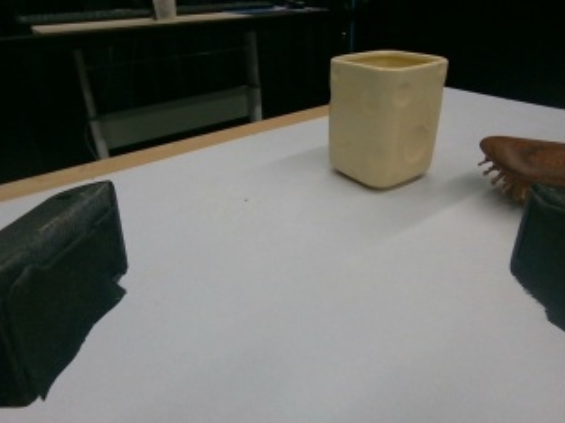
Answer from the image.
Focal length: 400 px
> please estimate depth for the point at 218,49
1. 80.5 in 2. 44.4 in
1
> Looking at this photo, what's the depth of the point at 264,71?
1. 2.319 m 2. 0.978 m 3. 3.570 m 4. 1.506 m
1
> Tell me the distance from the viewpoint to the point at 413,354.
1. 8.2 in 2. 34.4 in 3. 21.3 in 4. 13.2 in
1
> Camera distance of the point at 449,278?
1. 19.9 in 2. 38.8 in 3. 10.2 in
3
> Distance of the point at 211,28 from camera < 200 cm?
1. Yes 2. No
1
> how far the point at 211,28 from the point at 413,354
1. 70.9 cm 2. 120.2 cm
2
